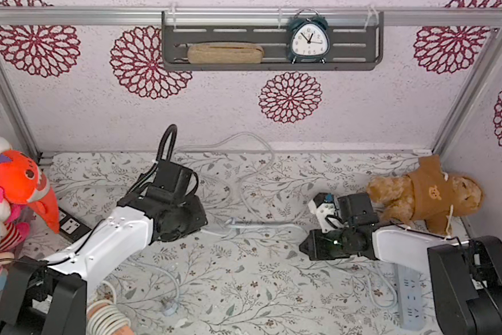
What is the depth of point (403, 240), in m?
0.67
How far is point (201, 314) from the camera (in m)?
0.93
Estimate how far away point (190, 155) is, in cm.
123.9
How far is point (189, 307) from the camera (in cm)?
94.0
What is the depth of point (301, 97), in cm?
115.0
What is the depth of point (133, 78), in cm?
109.6
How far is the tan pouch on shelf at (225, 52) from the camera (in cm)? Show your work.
Endpoints: (186, 52), (264, 52)
Real span ≈ 16.4 cm
Span in the image = 264 - 186 = 78 px
Focal length ≈ 430 px
Depth = focal length · real span / span in the image = 430 · 16.4 / 78 = 90.4 cm
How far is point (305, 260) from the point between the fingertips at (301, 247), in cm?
3.8
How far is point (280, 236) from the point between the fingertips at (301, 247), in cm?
7.0
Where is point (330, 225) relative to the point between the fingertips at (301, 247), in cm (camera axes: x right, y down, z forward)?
4.6, -5.7, -8.6
